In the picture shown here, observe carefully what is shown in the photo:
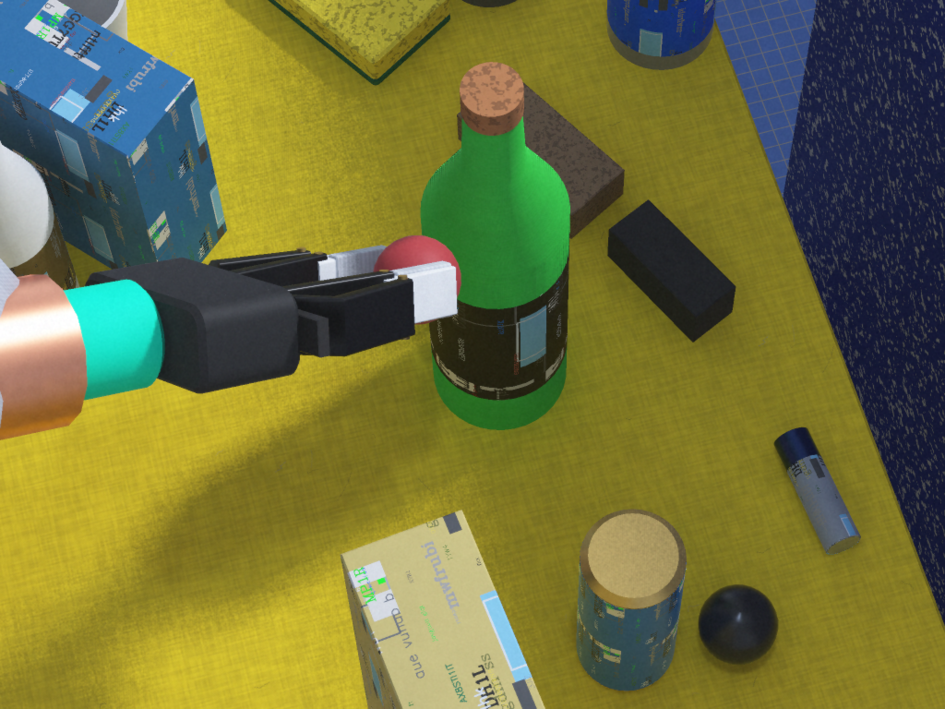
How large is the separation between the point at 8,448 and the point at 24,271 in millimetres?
122

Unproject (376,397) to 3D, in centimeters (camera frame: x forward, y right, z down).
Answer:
(148.2, -5.5, 2.4)

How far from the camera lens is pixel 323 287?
1189 millimetres

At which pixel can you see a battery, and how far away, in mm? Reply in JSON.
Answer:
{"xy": [817, 490], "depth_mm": 1428}

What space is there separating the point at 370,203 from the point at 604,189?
140mm

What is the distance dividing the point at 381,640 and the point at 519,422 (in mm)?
369

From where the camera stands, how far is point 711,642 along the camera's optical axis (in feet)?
4.53

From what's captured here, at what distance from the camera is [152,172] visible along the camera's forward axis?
1397 mm

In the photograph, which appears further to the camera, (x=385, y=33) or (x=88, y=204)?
(x=385, y=33)

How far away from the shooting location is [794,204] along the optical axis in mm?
2182

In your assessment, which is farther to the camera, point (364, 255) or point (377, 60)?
point (377, 60)

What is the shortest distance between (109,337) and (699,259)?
451mm

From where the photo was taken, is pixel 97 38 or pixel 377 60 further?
pixel 377 60

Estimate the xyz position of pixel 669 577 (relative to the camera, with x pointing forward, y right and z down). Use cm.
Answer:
(128.7, 9.7, 11.0)

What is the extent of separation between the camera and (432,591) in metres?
1.12

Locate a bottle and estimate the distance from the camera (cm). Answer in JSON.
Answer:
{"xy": [500, 261], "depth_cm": 129.8}

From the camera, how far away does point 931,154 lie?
5.771 ft

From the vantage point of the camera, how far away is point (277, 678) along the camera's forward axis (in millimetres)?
1410

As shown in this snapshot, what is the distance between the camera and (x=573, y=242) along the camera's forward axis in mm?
1523
